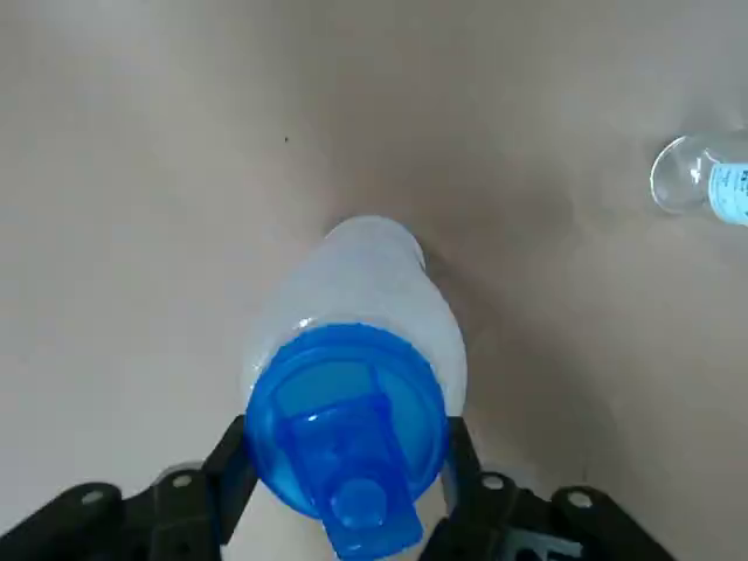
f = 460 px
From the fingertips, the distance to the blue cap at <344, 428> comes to 1.3 inches.
